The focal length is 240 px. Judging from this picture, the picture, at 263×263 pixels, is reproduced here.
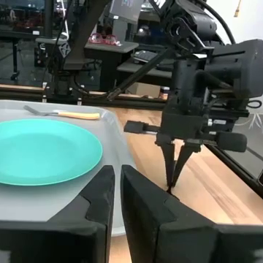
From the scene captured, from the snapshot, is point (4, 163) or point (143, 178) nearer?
point (143, 178)

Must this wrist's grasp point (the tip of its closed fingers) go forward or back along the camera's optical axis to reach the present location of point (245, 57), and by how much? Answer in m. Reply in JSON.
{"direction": "forward", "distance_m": 0.228}

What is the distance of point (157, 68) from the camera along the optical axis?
1.141 m

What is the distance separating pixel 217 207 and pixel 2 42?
11.218 feet

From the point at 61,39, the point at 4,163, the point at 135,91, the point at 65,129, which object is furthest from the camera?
the point at 135,91

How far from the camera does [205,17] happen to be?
397mm

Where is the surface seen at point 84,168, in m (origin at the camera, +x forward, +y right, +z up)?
(0.393, -0.079, -0.062)

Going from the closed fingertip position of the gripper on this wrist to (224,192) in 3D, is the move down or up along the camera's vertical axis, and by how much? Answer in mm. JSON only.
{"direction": "down", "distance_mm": 85}

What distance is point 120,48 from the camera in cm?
114.0

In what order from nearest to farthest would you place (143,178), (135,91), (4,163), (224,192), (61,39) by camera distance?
1. (143,178)
2. (4,163)
3. (224,192)
4. (61,39)
5. (135,91)

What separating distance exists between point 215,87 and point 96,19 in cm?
36.5

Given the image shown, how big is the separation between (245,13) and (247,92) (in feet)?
10.242

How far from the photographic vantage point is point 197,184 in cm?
44.5

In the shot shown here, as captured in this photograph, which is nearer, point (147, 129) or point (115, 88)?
point (147, 129)

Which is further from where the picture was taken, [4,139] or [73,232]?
[4,139]

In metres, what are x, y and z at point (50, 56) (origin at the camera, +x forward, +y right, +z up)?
(0.657, -0.233, 0.219)

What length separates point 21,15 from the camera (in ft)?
9.635

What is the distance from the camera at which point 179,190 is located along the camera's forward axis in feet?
1.365

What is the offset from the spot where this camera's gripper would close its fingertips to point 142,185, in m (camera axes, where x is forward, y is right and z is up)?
(-0.027, 0.011, 0.002)

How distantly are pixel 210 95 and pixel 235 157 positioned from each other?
0.244 m

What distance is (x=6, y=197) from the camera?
308mm

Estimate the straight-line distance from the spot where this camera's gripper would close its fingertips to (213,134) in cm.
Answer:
31.8

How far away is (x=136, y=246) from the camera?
78 mm

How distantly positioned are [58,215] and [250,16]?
345.3 cm

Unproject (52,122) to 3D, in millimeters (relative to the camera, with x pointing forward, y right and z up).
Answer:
(531, -183, 21)

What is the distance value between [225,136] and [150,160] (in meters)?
0.160

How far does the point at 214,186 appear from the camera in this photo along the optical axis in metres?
0.448
